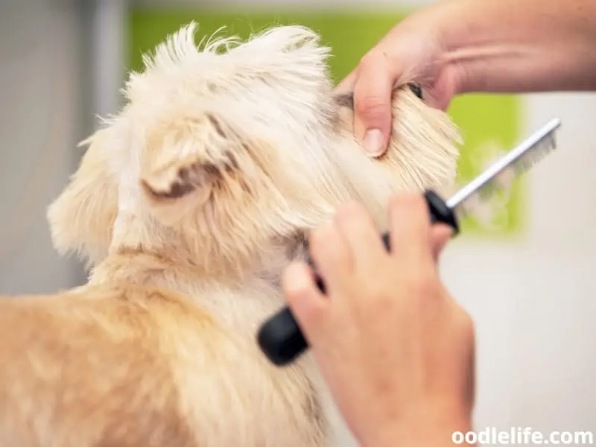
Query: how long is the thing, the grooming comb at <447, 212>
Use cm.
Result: Approximately 19.5 cm
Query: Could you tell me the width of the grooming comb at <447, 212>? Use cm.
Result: Approximately 2.7 cm
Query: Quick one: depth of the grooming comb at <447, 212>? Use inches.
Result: Approximately 17.8 in
